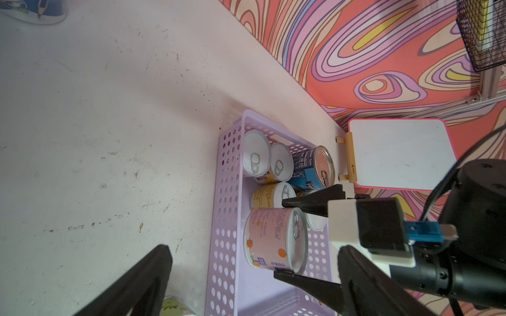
Along the viewing direction, how far away is the can at column 275, row 241 in cm? Round it.
21 cm
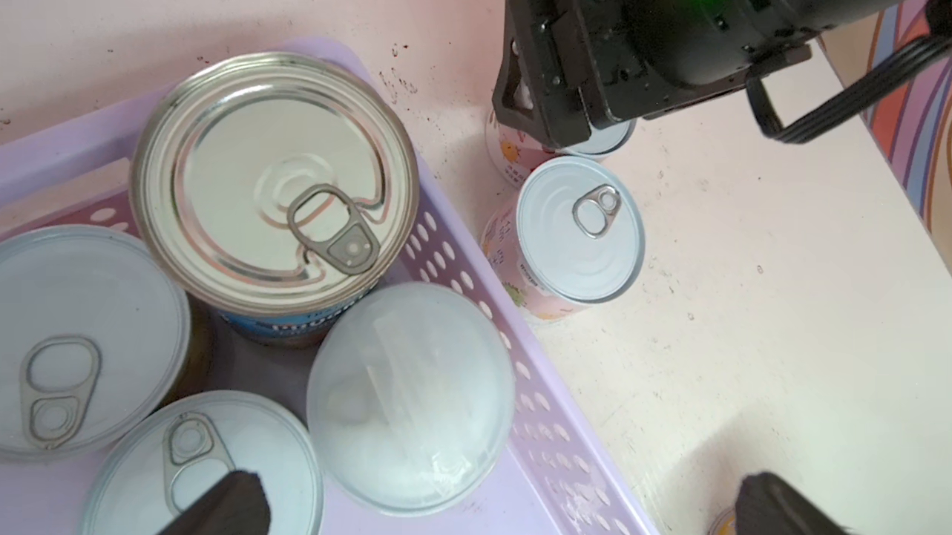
Along the viewing direction, how far away is the pale-lidded can at column 277, row 163 in cm? Round it.
16 cm
